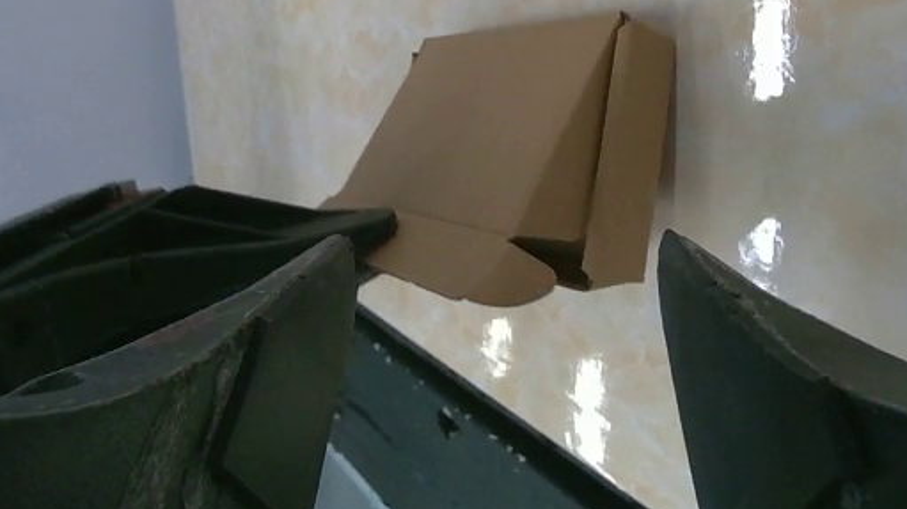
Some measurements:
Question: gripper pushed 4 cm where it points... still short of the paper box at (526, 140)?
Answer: yep

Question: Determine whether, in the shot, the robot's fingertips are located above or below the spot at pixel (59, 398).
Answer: above

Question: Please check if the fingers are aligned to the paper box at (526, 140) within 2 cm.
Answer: nope

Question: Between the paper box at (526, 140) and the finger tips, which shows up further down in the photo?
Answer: the finger tips

